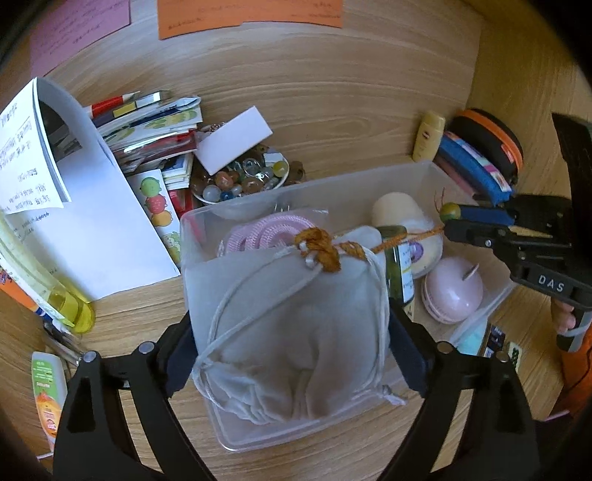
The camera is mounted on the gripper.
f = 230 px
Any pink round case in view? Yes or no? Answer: Yes.
